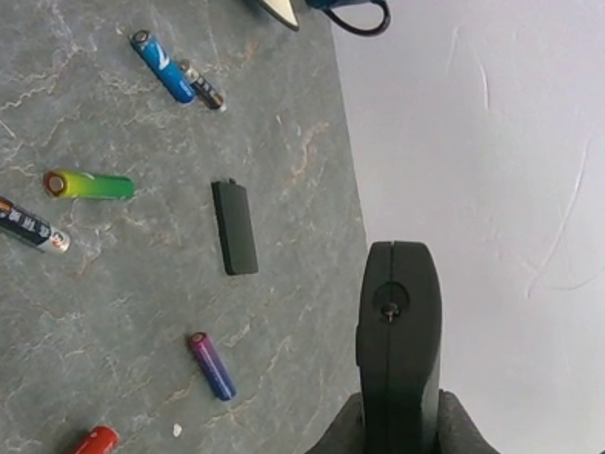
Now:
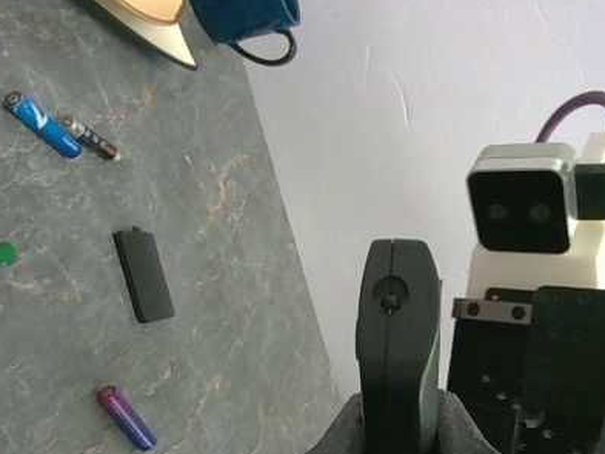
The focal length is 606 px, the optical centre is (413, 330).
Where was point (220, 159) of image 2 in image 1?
[306, 123]
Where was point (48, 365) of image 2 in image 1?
[149, 303]
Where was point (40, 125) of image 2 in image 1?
[162, 66]
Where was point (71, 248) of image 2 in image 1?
[176, 192]
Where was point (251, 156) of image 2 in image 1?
[331, 125]
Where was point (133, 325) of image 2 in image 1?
[221, 276]
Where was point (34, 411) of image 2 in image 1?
[135, 347]
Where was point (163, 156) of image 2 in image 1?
[259, 113]
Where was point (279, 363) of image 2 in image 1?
[340, 334]
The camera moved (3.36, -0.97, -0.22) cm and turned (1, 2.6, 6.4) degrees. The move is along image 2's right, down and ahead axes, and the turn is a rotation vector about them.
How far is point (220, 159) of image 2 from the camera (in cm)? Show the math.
Match in image 1: (306, 123)
Lens distortion: small
With the camera's turn undone = (306, 123) rotated by (-1, -2.6, -6.4) degrees = (256, 148)
Parallax in x = 256 - 220 = 36 px
Pixels from centre = 256 - 413 = -157 px
Depth = (focal length · move right - pixels from centre · move ahead) / parallax = (606 · 3.36 - (-157) · (-0.22)) / 36 = (2036.16 - 34.54) / 36 = 2001.62 / 36 = 55.6 cm
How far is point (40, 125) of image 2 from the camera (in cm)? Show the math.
Match in image 1: (162, 66)
Lens distortion: small
With the camera's turn undone = (162, 66) rotated by (-1, -2.6, -6.4) degrees = (103, 105)
Parallax in x = 103 - 40 = 63 px
Pixels from centre = 103 - 413 = -310 px
Depth = (focal length · move right - pixels from centre · move ahead) / parallax = (606 · 3.36 - (-310) · (-0.22)) / 63 = (2036.16 - 68.2) / 63 = 1967.96 / 63 = 31.2 cm
